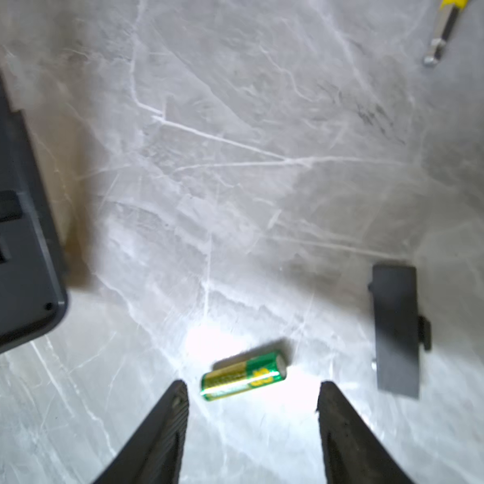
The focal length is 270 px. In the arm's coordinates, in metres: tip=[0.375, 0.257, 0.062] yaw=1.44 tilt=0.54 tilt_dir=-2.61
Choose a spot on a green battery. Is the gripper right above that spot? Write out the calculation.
Green battery: at (264, 370)
Going straight down, the gripper lands at: (286, 339)
Offset right in the picture ≈ -0.009 m
Offset up in the picture ≈ -0.012 m
Picture right, in the arm's axes = (cos(yaw), sin(yaw)) = (cos(1.44), sin(1.44)) = (0.130, 0.991)
Picture up, in the arm's axes = (-sin(yaw), cos(yaw)) = (-0.991, 0.130)
Move = offset right * picture right + offset up * picture up = -0.009 * (0.130, 0.991) + (-0.012) * (-0.991, 0.130) = (0.011, -0.010) m
New position = tip + move = (0.375, 0.257) + (0.011, -0.010) = (0.386, 0.247) m
Length of the move = sqrt(0.011^2 + (-0.010)^2) = 0.015 m
Lined up (within 0.02 m)? 0.015 < 0.02, so yes
